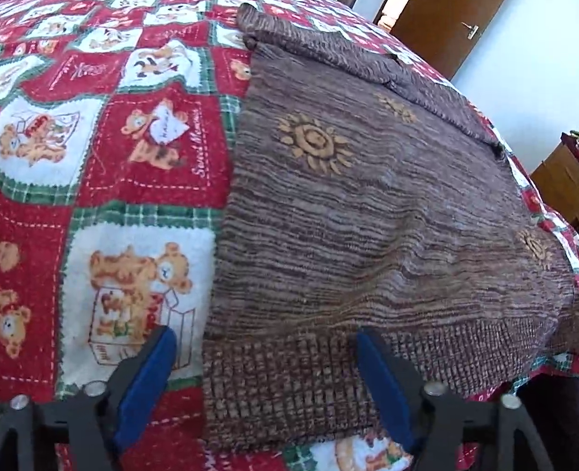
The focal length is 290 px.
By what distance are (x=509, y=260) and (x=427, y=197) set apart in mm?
103

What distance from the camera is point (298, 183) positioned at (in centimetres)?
16.7

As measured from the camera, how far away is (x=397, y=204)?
0.634ft

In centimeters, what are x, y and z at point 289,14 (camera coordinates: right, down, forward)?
(1.1, -43.7, 44.8)

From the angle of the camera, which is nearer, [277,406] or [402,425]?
[402,425]

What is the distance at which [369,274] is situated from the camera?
0.496 ft

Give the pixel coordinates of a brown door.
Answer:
(463, 3)

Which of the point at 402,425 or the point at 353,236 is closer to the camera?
the point at 402,425

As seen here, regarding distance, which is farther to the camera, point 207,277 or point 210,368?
point 207,277

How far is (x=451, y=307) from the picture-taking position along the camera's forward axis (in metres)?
0.15

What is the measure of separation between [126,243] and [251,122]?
111mm

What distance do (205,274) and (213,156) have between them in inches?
2.79

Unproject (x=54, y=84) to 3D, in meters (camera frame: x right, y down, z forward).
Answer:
(-0.177, -0.123, 0.144)

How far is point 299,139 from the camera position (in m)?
0.19

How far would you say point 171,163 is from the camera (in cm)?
14.3

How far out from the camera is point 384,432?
3.92 inches

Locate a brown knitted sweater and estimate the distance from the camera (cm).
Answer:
[368, 216], 17.5 cm

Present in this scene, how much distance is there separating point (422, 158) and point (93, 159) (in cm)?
26.1

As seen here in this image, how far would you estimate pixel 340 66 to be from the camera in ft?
0.97
